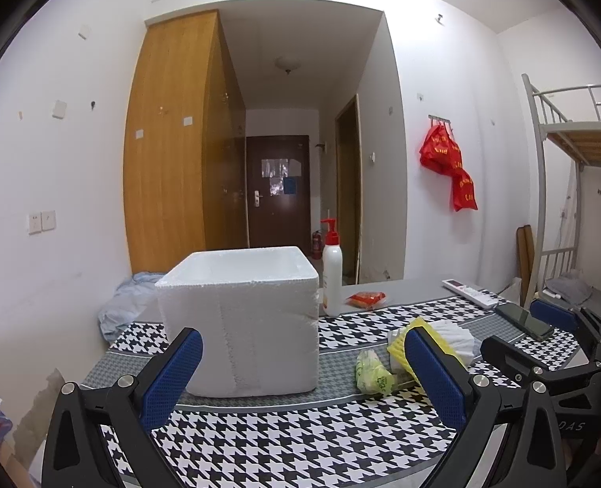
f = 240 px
> Depth to pixel (x=347, y=74), please. Reply in plain English.
Measured from the camera, pixel (x=347, y=74) is 219 centimetres away.
> Which object, pixel (x=278, y=295) or pixel (x=260, y=57), has more distance to the camera? Reply in plain English.
In this photo, of pixel (x=278, y=295) and pixel (x=260, y=57), the more distant one is pixel (x=260, y=57).
> Which of these two is further from the camera: pixel (x=384, y=415), pixel (x=265, y=145)? Reply in plain English.
For pixel (x=384, y=415) versus pixel (x=265, y=145), the deeper object is pixel (x=265, y=145).
> Verify: pixel (x=412, y=258) has smaller depth from the camera than pixel (x=270, y=244). (Y/N)
Y
> How distant is pixel (x=270, y=244) from pixel (x=347, y=74)? Reply in plain English.
The distance of pixel (x=347, y=74) from pixel (x=270, y=244) is about 283 centimetres.
